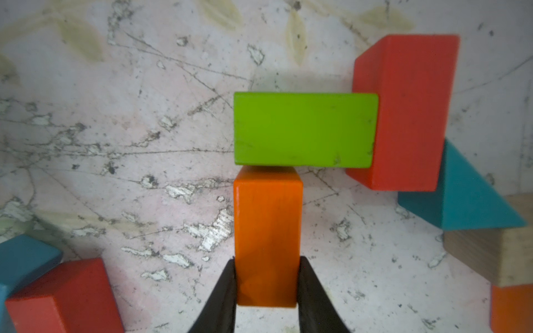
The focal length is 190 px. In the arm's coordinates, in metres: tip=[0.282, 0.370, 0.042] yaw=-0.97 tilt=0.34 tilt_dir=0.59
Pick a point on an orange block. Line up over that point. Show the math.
Orange block: at (268, 219)
Where the gripper would land: (265, 270)
Error right in the image ≈ 0.001 m
Error up in the image ≈ 0.030 m
Image right, in the arm's axes = (cos(yaw), sin(yaw)) = (cos(-0.97), sin(-0.97)) = (0.565, -0.825)
Image up, in the arm's axes = (-sin(yaw), cos(yaw)) = (0.825, 0.565)
Move = error right * image right + error up * image up = 0.001 * (0.565, -0.825) + 0.030 * (0.825, 0.565) = (0.025, 0.016) m
Goal = tip + move = (0.282, 0.370) + (0.025, 0.016) = (0.307, 0.386) m
Length of the move = sqrt(0.025^2 + 0.016^2) = 0.030 m
Lined up already (within 0.02 m)? 0.030 >= 0.02, so no
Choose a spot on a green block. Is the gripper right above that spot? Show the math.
Green block: at (303, 129)
Where the gripper would land: (265, 270)
Error right in the image ≈ 0.016 m
Error up in the image ≈ 0.066 m
Image right, in the arm's axes = (cos(yaw), sin(yaw)) = (cos(-0.97), sin(-0.97)) = (0.565, -0.825)
Image up, in the arm's axes = (-sin(yaw), cos(yaw)) = (0.825, 0.565)
Move = error right * image right + error up * image up = 0.016 * (0.565, -0.825) + 0.066 * (0.825, 0.565) = (0.063, 0.024) m
Goal = tip + move = (0.282, 0.370) + (0.063, 0.024) = (0.345, 0.394) m
Length of the move = sqrt(0.063^2 + 0.024^2) = 0.067 m
Lined up (within 0.02 m)? 0.067 >= 0.02, so no
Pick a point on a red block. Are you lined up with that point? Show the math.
Red block: at (409, 109)
Where the gripper would land: (265, 270)
Error right in the image ≈ 0.058 m
Error up in the image ≈ 0.073 m
Image right, in the arm's axes = (cos(yaw), sin(yaw)) = (cos(-0.97), sin(-0.97)) = (0.565, -0.825)
Image up, in the arm's axes = (-sin(yaw), cos(yaw)) = (0.825, 0.565)
Move = error right * image right + error up * image up = 0.058 * (0.565, -0.825) + 0.073 * (0.825, 0.565) = (0.093, -0.007) m
Goal = tip + move = (0.282, 0.370) + (0.093, -0.007) = (0.375, 0.363) m
Length of the move = sqrt(0.093^2 + (-0.007)^2) = 0.093 m
Lined up (within 0.02 m)? 0.093 >= 0.02, so no
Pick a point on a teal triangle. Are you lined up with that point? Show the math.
Teal triangle: at (467, 196)
Where the gripper would land: (265, 270)
Error right in the image ≈ 0.088 m
Error up in the image ≈ 0.039 m
Image right, in the arm's axes = (cos(yaw), sin(yaw)) = (cos(-0.97), sin(-0.97)) = (0.565, -0.825)
Image up, in the arm's axes = (-sin(yaw), cos(yaw)) = (0.825, 0.565)
Move = error right * image right + error up * image up = 0.088 * (0.565, -0.825) + 0.039 * (0.825, 0.565) = (0.082, -0.051) m
Goal = tip + move = (0.282, 0.370) + (0.082, -0.051) = (0.364, 0.319) m
Length of the move = sqrt(0.082^2 + (-0.051)^2) = 0.097 m
Lined up (within 0.02 m)? 0.097 >= 0.02, so no
